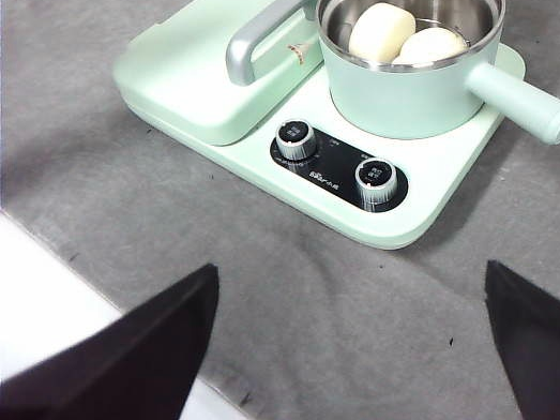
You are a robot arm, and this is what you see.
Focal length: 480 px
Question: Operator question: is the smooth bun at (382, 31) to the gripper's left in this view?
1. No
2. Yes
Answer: 1

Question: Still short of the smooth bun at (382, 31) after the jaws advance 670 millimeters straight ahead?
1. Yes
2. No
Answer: 2

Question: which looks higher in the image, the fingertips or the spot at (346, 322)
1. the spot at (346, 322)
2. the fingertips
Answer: 2

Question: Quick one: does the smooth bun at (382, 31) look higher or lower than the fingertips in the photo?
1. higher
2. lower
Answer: 1

